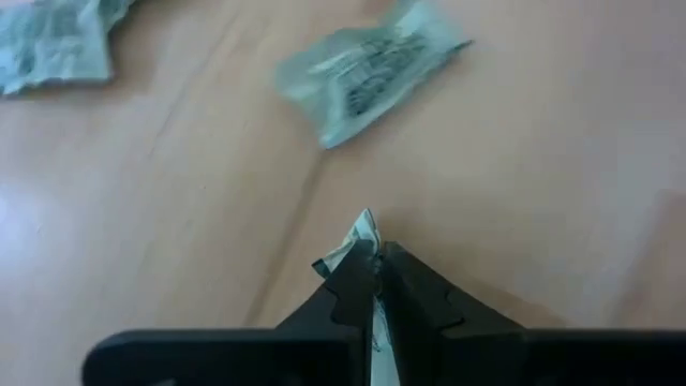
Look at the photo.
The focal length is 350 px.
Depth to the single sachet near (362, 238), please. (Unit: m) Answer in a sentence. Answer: In camera coordinates, the single sachet near (362, 238) has a depth of 0.108 m.
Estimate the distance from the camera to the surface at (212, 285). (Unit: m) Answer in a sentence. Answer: The distance between the lens and the surface at (212, 285) is 0.118 m.
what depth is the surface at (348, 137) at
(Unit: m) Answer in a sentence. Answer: The camera sees the surface at (348, 137) at a depth of 0.108 m.
